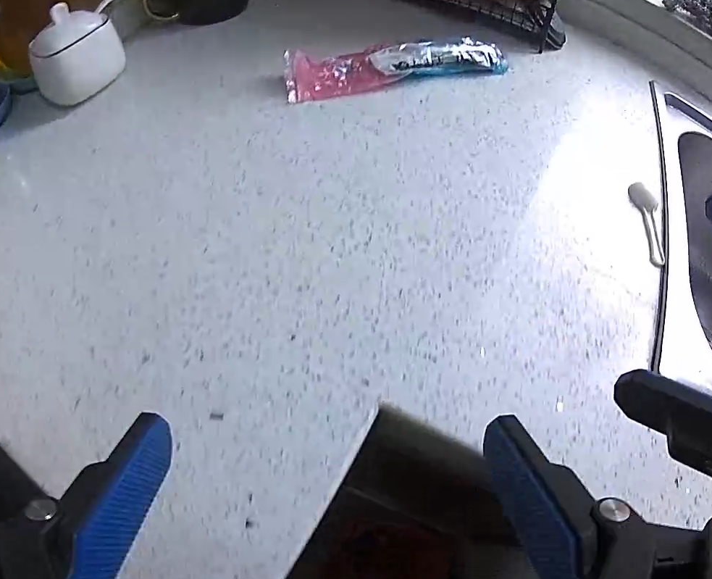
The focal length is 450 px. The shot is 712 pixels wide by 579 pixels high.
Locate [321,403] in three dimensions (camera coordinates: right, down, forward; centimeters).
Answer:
(-1.7, 5.7, 21.9)

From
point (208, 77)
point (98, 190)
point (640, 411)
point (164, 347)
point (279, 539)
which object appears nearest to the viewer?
point (640, 411)

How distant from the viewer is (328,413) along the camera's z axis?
21.7cm

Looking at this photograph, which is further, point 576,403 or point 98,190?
point 98,190

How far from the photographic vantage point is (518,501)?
0.088m

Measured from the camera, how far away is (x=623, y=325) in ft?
0.818

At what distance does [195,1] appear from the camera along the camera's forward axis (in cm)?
39.9

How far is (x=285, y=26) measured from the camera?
0.423 meters

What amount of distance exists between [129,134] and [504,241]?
0.993ft

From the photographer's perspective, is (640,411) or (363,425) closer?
(640,411)

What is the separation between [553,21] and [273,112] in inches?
13.94

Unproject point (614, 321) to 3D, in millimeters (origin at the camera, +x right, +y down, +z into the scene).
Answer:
(166, 20, 251)

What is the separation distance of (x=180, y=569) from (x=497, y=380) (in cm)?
19.0

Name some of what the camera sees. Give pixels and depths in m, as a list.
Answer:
- speckled white counter (245, 258): 0.261 m

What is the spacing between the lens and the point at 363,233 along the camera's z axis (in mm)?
274

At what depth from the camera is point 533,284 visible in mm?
261

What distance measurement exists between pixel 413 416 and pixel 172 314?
144mm

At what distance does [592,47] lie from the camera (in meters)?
0.460
